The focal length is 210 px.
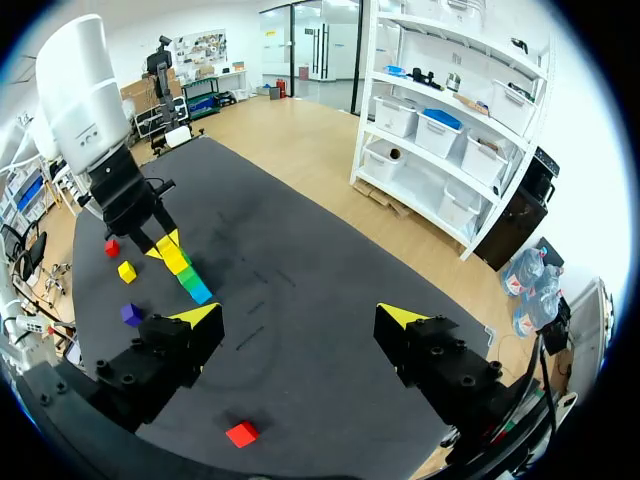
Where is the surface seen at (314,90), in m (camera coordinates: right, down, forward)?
(0.139, -2.521, 3.130)

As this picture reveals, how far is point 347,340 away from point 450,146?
1.232m

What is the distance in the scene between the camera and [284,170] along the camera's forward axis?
1.838 m

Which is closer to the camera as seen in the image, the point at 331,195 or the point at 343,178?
the point at 331,195

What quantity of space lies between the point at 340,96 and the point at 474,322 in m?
3.564

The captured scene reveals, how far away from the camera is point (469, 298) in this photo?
1.028 metres

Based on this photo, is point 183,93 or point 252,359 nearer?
point 252,359

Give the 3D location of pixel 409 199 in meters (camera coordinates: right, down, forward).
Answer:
(0.737, -0.240, 1.380)

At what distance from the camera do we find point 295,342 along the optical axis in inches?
11.56

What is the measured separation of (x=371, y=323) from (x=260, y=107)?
12.119ft

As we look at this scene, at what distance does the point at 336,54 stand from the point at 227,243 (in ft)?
11.478

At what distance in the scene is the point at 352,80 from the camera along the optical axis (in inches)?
101.89

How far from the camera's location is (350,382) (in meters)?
0.251

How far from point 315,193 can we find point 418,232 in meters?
0.843

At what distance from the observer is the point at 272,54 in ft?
9.669

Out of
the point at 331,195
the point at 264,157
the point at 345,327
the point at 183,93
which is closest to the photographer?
the point at 345,327

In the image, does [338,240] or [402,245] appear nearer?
[338,240]

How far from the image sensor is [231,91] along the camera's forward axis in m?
3.007

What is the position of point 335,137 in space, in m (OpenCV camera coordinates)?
(0.341, -1.131, 2.314)

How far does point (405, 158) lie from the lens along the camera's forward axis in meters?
1.389

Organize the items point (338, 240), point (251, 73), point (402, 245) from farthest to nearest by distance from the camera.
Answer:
point (251, 73), point (402, 245), point (338, 240)

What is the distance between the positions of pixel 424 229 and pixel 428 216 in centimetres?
13.2

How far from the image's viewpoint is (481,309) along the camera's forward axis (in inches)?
37.89
